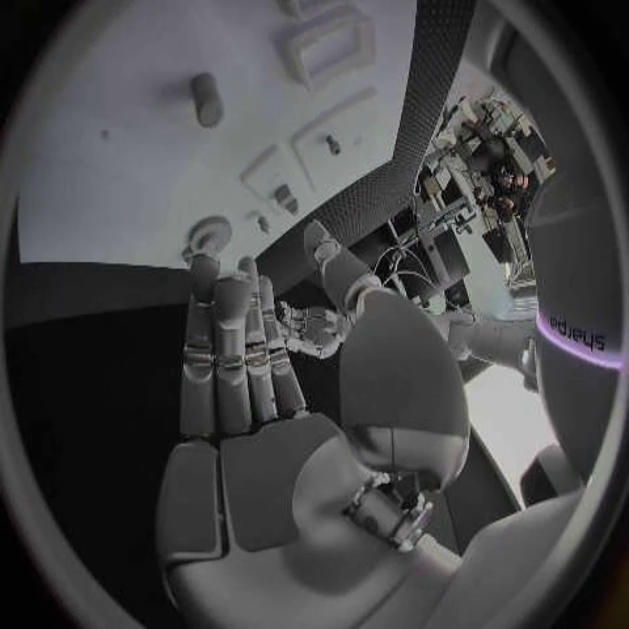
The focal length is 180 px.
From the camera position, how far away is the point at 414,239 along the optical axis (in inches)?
42.24

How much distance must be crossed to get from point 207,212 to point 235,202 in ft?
0.12

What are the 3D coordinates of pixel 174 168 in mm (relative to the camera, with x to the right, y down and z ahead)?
(-123, -103, 108)

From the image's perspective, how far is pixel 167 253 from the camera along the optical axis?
0.607 feet

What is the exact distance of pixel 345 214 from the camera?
409 millimetres

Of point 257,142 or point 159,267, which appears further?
point 159,267

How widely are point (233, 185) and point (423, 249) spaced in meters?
1.29

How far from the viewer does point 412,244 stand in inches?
44.51

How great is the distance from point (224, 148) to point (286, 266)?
0.40 m

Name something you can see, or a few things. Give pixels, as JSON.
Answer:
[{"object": "board", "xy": [105, 172]}]

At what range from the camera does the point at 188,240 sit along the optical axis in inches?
7.69

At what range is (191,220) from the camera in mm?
174

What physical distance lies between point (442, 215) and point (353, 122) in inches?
49.88

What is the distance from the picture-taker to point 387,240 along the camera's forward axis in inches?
47.04

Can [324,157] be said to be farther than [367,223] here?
No

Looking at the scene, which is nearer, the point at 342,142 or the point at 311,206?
the point at 342,142

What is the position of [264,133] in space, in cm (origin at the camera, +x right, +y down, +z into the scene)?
(-4.7, -14.0, 13.4)

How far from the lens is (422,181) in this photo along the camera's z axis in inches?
40.71
